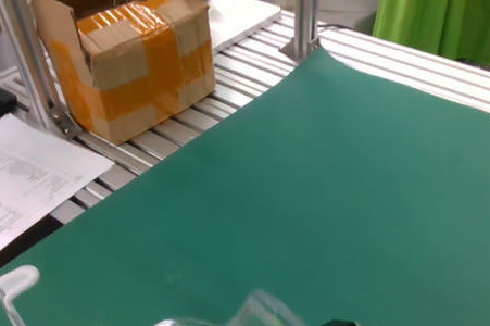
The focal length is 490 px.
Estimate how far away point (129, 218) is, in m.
0.583
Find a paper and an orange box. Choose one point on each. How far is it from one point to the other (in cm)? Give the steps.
Paper: pixel (0, 179), depth ~ 63.7 cm
Orange box: pixel (130, 49), depth ~ 62.4 cm
Difference in the image plane ~ 23.8 cm
Depth difference = 63.7 - 62.4 = 1.3 cm
Distance = sqrt(difference in the image plane**2 + depth difference**2) = sqrt(23.8**2 + 1.3**2) = 23.8 cm
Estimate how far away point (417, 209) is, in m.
0.592
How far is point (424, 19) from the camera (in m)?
1.548
